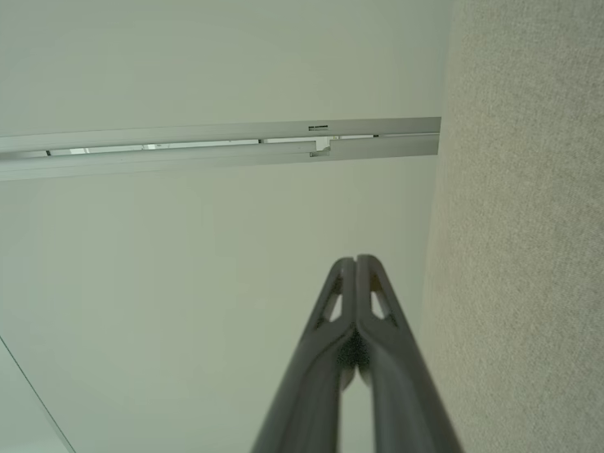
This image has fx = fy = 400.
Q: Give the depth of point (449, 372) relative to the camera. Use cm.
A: 37.9 centimeters
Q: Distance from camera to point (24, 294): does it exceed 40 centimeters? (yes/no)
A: yes
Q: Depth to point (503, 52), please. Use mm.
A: 248 millimeters
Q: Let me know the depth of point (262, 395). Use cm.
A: 107.5 centimeters
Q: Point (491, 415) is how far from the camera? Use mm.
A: 282 millimeters
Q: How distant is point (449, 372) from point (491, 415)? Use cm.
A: 9.7 centimeters
